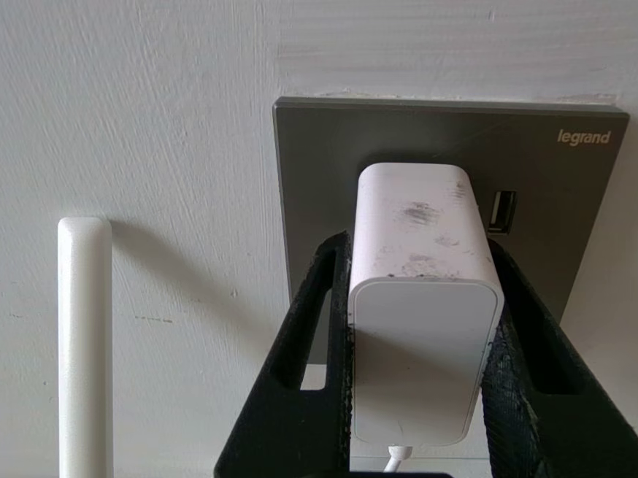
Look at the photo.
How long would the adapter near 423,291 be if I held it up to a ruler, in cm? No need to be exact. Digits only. 7
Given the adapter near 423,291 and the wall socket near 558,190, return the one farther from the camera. wall socket
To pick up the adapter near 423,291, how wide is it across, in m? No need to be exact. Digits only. 0.03
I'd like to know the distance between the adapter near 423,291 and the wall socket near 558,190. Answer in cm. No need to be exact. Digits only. 6
